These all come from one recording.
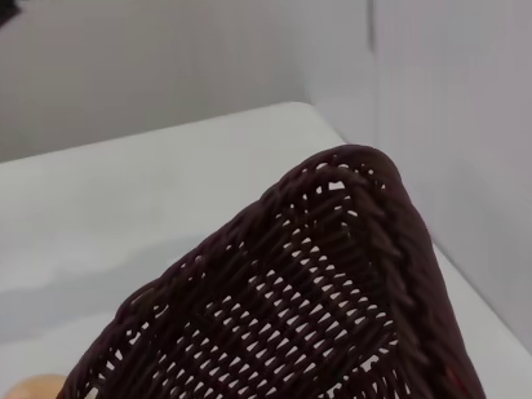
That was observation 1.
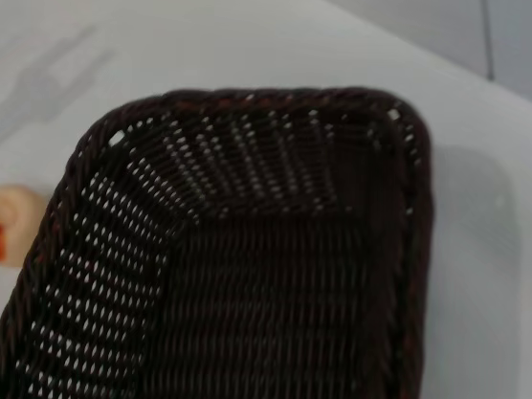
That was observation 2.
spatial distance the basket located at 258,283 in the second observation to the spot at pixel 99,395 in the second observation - 0.115 metres.
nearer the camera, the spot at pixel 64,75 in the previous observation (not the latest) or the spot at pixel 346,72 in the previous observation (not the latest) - The spot at pixel 346,72 in the previous observation (not the latest).
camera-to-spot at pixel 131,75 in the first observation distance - 1.062 metres.
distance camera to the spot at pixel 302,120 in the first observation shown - 0.786 metres.
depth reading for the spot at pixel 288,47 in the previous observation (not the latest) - 0.776 metres.
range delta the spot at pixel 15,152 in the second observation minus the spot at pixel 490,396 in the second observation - 0.199 metres.
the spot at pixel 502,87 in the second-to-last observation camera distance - 0.433 metres.
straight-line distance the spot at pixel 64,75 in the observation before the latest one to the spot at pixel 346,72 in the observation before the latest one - 0.506 metres.
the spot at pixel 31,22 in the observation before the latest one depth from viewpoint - 0.986 metres.
